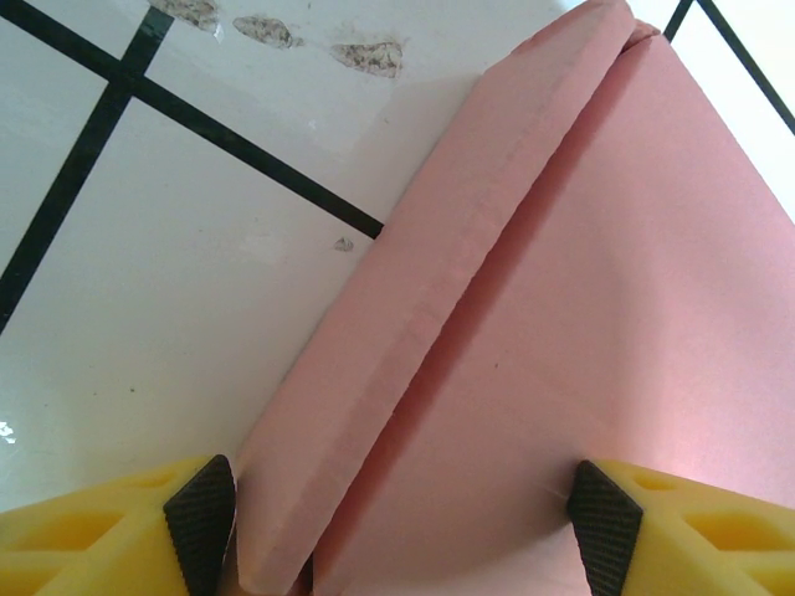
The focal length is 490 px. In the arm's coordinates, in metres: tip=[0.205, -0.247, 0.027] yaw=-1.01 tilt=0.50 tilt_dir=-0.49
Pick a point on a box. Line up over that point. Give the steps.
Box: pixel (559, 312)
Going straight down, the gripper lands at: (402, 479)
Gap right in the image ≈ 0.023 m
Gap up in the image ≈ 0.034 m
Image right, in the arm's axes = (cos(yaw), sin(yaw)) = (cos(-1.01), sin(-1.01)) = (0.532, -0.847)
Image up, in the arm's axes = (-sin(yaw), cos(yaw)) = (0.847, 0.532)
Move = gap right · image right + gap up · image up = 0.023 · (0.532, -0.847) + 0.034 · (0.847, 0.532) = (0.041, -0.001) m
New position = tip + move = (0.205, -0.247) + (0.041, -0.001) = (0.246, -0.248) m
Length of the move = √(0.041² + (-0.001)²) = 0.041 m
Lined up before the move (within 0.02 m)? 0.041 ≥ 0.02, so no
